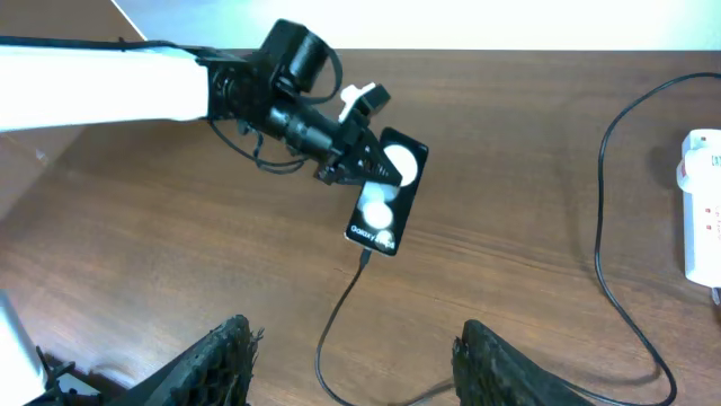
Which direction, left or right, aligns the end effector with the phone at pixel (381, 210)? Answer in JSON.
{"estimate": "right"}
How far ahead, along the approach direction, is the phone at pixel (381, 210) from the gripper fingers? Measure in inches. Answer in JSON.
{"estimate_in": 13.5}
